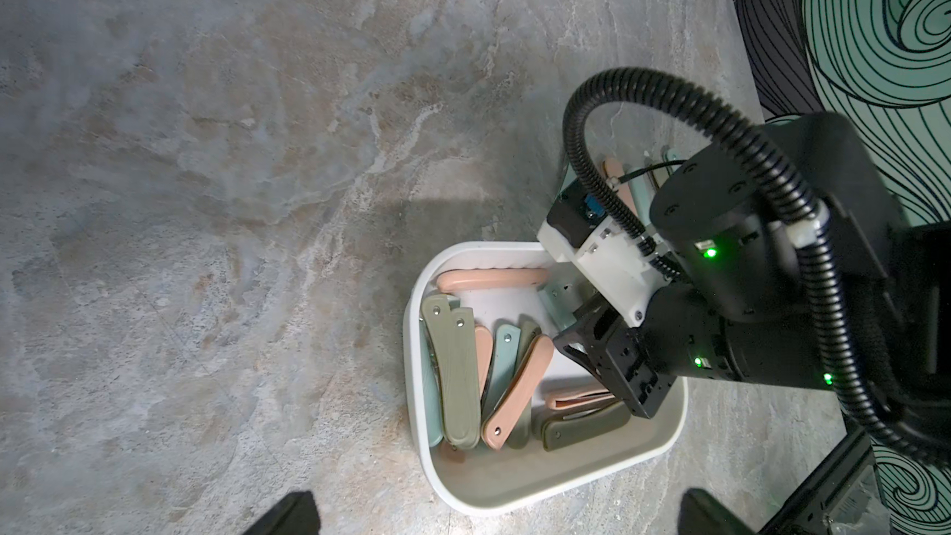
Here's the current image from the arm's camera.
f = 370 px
Operator: The white storage box at (544, 492) sideways from the fingers: how far?
A) 0.034 m left B) 0.034 m right
Robot: B
Operator: Find the offset of the teal knife at (640, 189) from the fingertip point, expressed in the gripper frame.
A) 0.168 m right, 0.000 m up, 0.364 m forward B) 0.168 m left, 0.000 m up, 0.364 m forward
Robot: A
Operator: What's the remaining forward stroke to the white storage box at (544, 492)?
A) 0.104 m B) 0.150 m
Robot: A
